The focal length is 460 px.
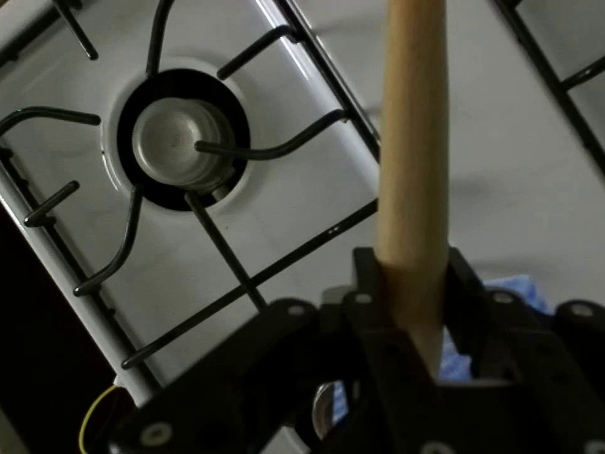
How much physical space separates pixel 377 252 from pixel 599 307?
64 mm

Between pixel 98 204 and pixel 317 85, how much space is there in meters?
0.187

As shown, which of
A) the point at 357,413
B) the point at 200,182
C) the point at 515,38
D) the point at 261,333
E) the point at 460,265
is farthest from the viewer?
the point at 200,182

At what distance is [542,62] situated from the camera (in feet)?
0.887

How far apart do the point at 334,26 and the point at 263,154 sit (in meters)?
0.092

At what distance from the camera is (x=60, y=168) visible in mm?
354

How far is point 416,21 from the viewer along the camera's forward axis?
5.85 inches

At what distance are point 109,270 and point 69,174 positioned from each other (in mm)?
97

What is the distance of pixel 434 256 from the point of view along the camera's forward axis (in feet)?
0.481

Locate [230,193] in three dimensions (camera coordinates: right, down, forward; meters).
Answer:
(-0.052, -0.024, 0.338)

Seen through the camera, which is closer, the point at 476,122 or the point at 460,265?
the point at 460,265

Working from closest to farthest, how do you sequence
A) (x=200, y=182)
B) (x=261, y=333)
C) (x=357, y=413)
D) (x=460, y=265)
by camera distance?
(x=357, y=413)
(x=261, y=333)
(x=460, y=265)
(x=200, y=182)

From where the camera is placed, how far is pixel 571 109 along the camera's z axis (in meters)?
0.270

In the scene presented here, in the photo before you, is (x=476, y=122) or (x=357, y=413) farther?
(x=476, y=122)

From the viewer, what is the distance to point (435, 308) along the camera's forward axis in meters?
0.148

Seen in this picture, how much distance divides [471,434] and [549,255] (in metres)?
0.234

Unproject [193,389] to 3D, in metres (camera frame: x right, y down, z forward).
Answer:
(-0.021, 0.032, 0.092)

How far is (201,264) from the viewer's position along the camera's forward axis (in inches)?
13.68

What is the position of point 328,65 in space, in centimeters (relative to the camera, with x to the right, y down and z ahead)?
(1.7, -10.2, 29.2)

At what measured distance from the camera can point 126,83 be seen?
34.0 centimetres

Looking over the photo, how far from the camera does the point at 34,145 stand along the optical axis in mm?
353

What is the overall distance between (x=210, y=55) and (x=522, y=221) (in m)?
0.235

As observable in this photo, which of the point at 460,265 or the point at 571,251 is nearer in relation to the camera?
the point at 460,265
